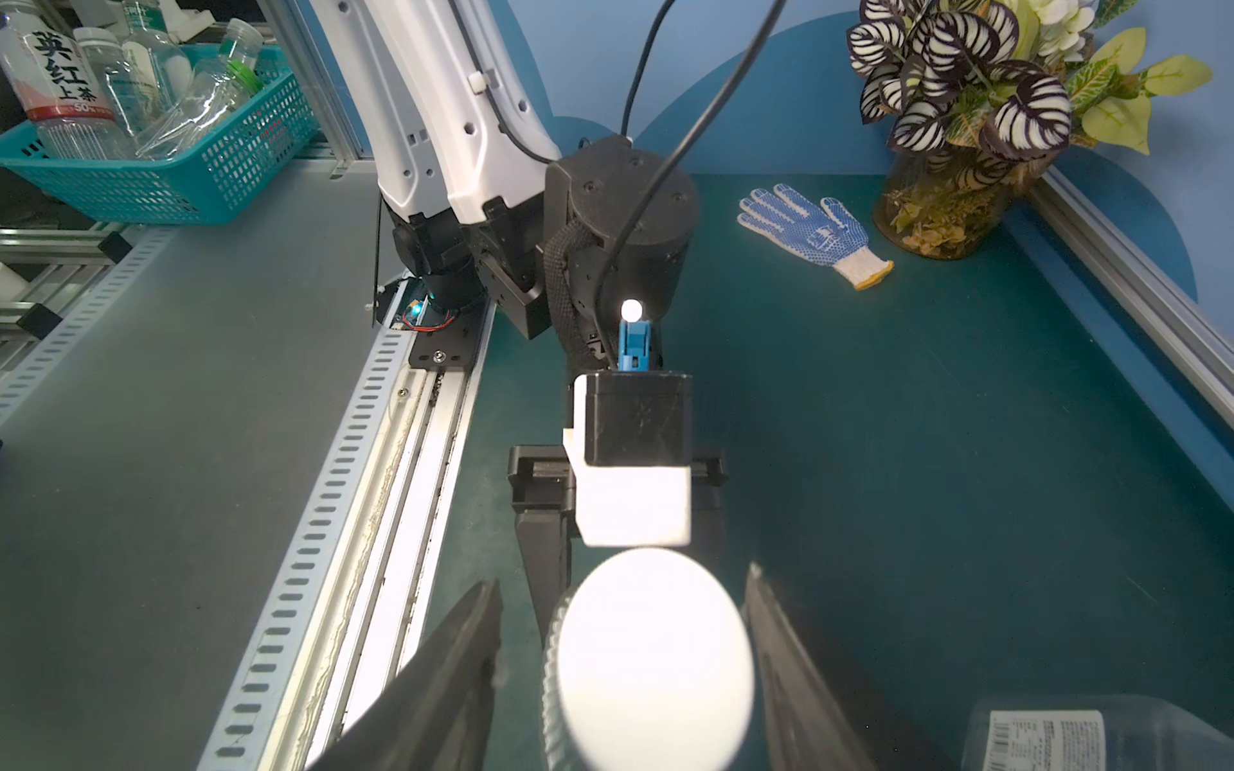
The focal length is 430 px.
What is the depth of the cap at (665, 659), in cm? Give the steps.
Real size ≈ 3.7 cm
Edges: (554, 659), (752, 659)
Size in the image = 752 − 554 = 198 px
Distance from the camera = focal length × real size / size in the image = 430 × 3.7 / 198 = 8.0 cm
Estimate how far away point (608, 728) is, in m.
0.074
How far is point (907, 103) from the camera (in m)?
0.448
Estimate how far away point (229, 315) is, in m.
0.529
